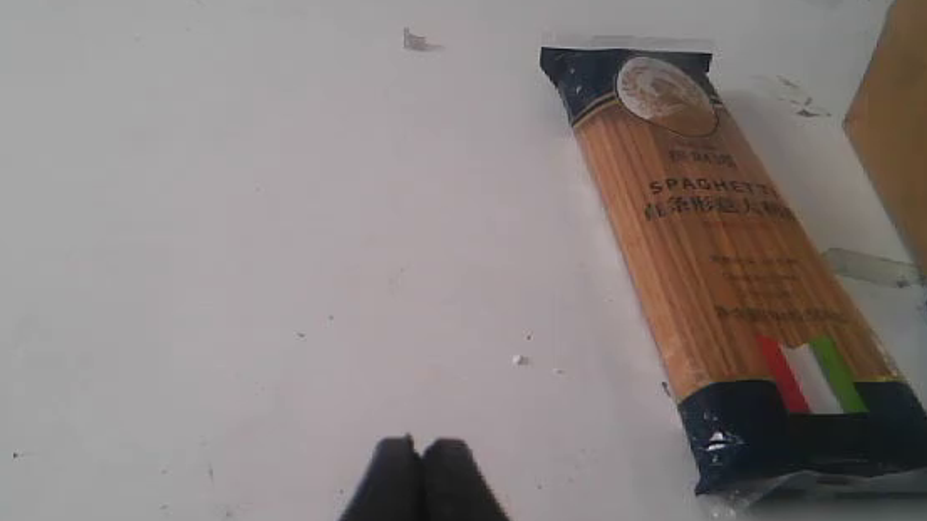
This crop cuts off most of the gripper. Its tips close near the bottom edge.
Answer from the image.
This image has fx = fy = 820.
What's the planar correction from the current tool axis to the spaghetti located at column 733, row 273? 136 mm right, then 51 mm down.
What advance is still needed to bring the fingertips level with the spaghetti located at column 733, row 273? About 233 mm.
